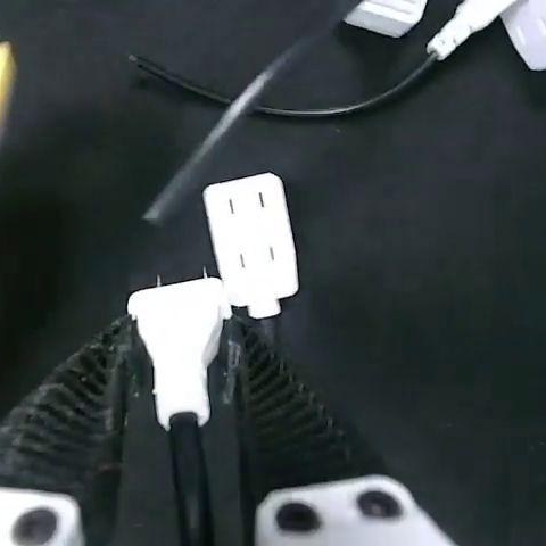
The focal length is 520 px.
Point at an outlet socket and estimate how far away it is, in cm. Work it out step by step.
Position in the image: (250, 238)
Opposite edges: (240, 179), (267, 317)
Span in pixels = √((267 - 240)² + (317 - 179)²) = 141 px
Real span ≈ 5.7 cm
Distance = focal length · real span / span in pixels = 520 · 5.7 / 141 = 21.0 cm
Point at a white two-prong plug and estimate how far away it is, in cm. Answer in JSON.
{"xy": [179, 341], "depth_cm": 12.5}
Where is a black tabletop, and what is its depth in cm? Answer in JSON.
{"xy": [446, 377], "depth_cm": 23.4}
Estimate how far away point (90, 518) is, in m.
0.079
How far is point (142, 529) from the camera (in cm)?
24.0
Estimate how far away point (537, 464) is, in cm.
24.4
